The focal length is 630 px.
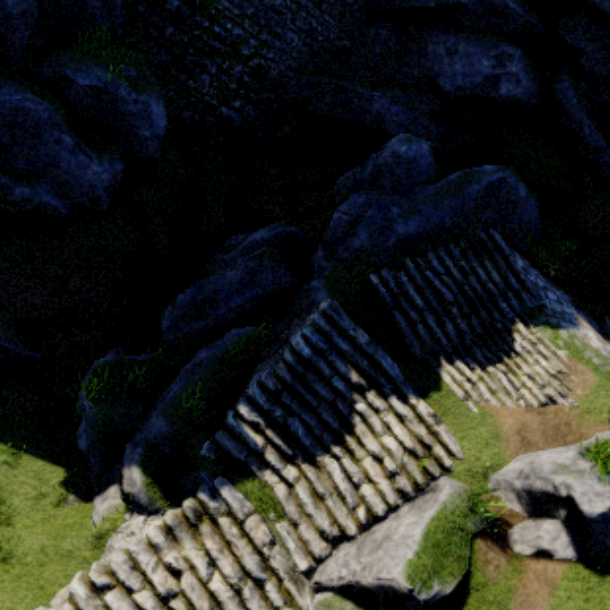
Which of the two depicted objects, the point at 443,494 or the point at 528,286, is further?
the point at 528,286

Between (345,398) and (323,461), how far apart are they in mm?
1376

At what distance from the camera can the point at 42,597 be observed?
9.05m

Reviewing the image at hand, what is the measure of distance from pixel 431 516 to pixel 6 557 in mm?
7060

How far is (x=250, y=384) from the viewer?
1135 centimetres

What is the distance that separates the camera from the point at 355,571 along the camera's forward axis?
9.50 metres

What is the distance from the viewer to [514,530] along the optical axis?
1100cm

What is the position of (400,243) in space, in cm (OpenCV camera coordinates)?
(229, -144, 1540)

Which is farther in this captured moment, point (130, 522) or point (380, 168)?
point (380, 168)

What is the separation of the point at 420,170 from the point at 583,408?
6.98m

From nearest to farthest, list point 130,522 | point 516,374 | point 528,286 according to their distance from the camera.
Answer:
point 130,522
point 516,374
point 528,286

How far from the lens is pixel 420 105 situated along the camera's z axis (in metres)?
18.6

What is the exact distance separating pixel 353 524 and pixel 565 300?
30.0 feet

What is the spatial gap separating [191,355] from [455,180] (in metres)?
7.87

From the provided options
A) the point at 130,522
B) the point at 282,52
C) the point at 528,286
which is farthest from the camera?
the point at 282,52

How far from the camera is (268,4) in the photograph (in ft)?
60.4

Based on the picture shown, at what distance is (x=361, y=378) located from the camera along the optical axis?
12.3 m

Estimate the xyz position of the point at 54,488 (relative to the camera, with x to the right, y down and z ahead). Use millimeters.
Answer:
(-4749, 3507, 11558)

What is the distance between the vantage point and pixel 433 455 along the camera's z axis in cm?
1181

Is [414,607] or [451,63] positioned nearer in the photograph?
[414,607]

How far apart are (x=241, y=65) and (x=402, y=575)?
15.3 m

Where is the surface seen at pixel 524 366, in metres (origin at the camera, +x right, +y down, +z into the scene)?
(4.75, 1.39, 13.72)

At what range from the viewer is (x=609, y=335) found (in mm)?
16534
